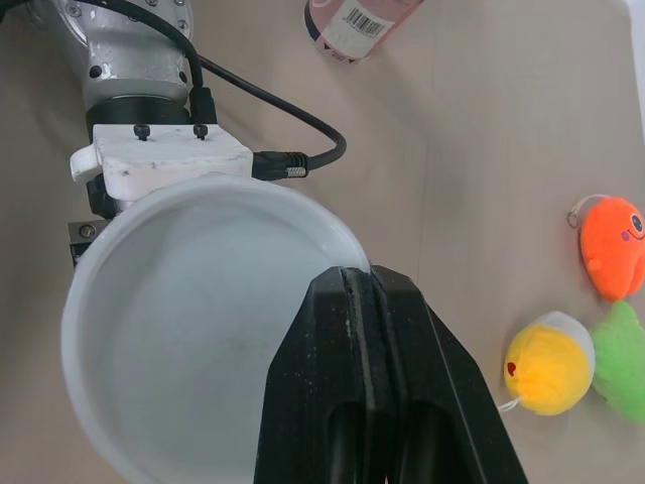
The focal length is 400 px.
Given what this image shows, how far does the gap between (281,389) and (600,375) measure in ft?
1.299

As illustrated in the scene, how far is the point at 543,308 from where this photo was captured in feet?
1.188

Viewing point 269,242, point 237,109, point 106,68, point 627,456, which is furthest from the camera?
point 627,456

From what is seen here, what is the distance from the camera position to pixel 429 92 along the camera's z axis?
0.348m

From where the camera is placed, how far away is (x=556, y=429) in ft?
1.096

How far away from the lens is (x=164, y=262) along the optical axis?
9.4cm

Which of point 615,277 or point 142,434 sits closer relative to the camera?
point 142,434

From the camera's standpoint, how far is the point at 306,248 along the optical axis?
0.104 meters

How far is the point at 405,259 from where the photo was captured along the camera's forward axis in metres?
0.295

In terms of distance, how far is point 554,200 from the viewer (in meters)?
0.409

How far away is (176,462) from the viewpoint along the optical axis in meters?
0.089

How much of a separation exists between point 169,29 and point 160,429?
0.178 meters

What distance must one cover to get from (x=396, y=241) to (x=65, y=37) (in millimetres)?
229

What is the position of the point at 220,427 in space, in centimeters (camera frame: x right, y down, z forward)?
(-2.5, 4.5, 9.6)

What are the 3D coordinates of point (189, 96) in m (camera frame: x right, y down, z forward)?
(-0.072, -0.079, 0.211)

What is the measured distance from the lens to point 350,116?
0.297 meters

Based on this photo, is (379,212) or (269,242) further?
(379,212)

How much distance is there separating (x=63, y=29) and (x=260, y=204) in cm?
16.2

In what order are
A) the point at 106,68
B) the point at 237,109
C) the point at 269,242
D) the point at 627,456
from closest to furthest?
the point at 269,242 → the point at 106,68 → the point at 237,109 → the point at 627,456

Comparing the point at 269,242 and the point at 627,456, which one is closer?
the point at 269,242

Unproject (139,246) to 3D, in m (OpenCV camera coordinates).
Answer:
(-0.041, 0.001, 0.088)

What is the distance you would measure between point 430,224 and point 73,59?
0.833 feet
